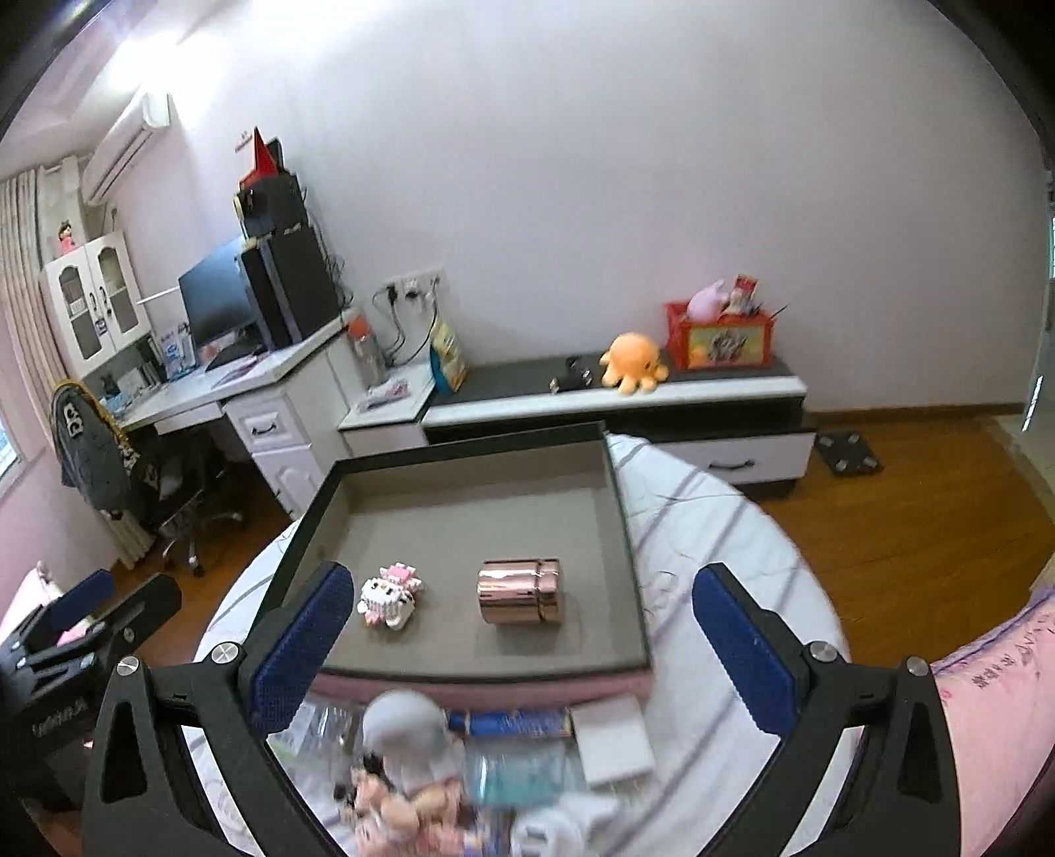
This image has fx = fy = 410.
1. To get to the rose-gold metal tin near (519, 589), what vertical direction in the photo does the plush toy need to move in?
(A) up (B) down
A
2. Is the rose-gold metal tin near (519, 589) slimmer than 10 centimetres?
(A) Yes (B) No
A
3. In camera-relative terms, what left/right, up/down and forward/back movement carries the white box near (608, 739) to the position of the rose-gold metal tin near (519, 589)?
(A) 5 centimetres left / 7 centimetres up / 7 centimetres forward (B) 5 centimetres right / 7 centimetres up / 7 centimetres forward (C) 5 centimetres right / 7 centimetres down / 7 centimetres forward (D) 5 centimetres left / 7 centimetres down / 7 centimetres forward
A
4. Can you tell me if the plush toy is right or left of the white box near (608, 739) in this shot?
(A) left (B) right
A
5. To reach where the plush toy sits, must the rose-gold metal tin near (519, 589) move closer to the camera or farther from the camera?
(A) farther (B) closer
B
